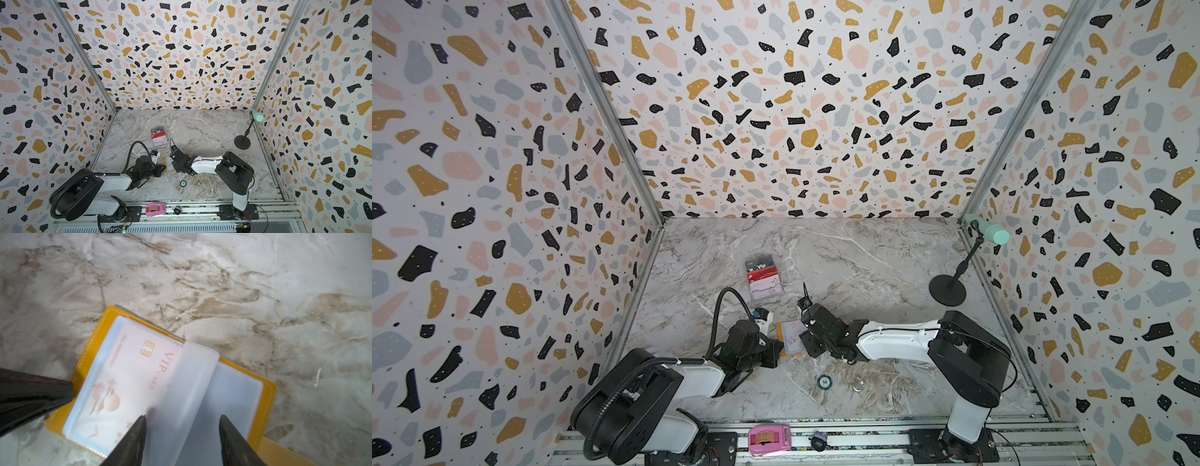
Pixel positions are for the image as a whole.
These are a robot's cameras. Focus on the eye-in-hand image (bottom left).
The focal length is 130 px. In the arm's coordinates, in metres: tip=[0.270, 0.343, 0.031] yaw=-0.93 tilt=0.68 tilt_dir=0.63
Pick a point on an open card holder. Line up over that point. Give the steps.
Open card holder: at (86, 362)
Where the gripper would land: (181, 422)
Gap right in the image ≈ -0.078 m
Gap up in the image ≈ 0.042 m
Image right, in the arm's axes = (cos(yaw), sin(yaw)) = (cos(-0.93), sin(-0.93)) = (0.598, -0.802)
Image up, in the arm's axes = (-sin(yaw), cos(yaw)) = (0.802, 0.598)
Move = gap right · image right + gap up · image up = -0.078 · (0.598, -0.802) + 0.042 · (0.802, 0.598) = (-0.013, 0.088) m
New position = tip + move = (0.270, 0.343) + (-0.013, 0.088) = (0.257, 0.431) m
Distance to move = √((-0.013)² + 0.088²) = 0.089 m
Already lined up (within 0.02 m)? 0.089 ≥ 0.02, so no
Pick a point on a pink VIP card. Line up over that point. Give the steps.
Pink VIP card: at (130, 374)
Where the gripper would land: (181, 422)
Gap right in the image ≈ -0.039 m
Gap up in the image ≈ 0.033 m
Image right, in the arm's axes = (cos(yaw), sin(yaw)) = (cos(-0.93), sin(-0.93)) = (0.598, -0.802)
Image up, in the arm's axes = (-sin(yaw), cos(yaw)) = (0.802, 0.598)
Move = gap right · image right + gap up · image up = -0.039 · (0.598, -0.802) + 0.033 · (0.802, 0.598) = (0.003, 0.051) m
New position = tip + move = (0.270, 0.343) + (0.003, 0.051) = (0.273, 0.394) m
Distance to move = √(0.003² + 0.051²) = 0.051 m
Already lined up (within 0.02 m)? 0.051 ≥ 0.02, so no
